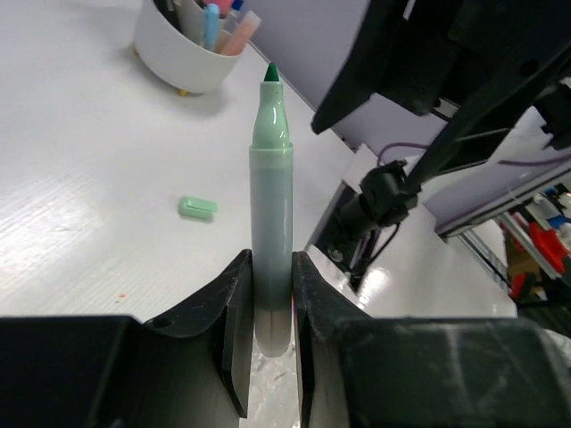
* **camera-to-spot at [32, 302] distance:** 29 centimetres
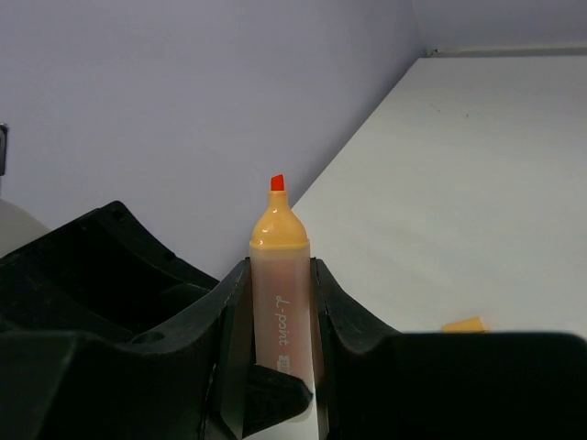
* **camera-to-spot at [382, 264] distance:** 47 centimetres
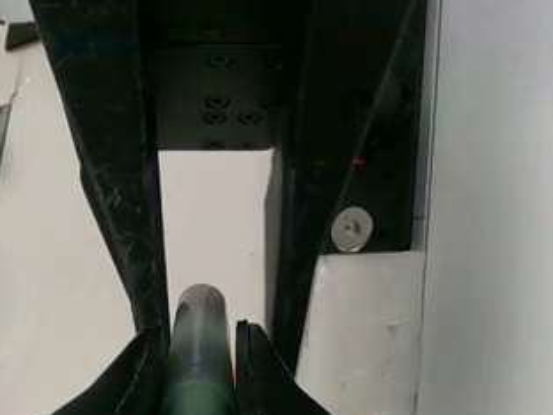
* **camera-to-spot at [181, 229] distance:** 56 centimetres
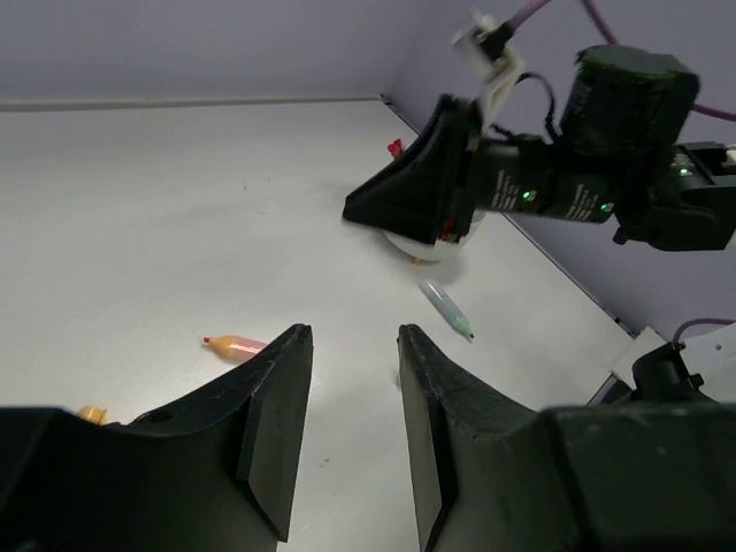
* **camera-to-spot at [186, 192] distance:** 57 centimetres
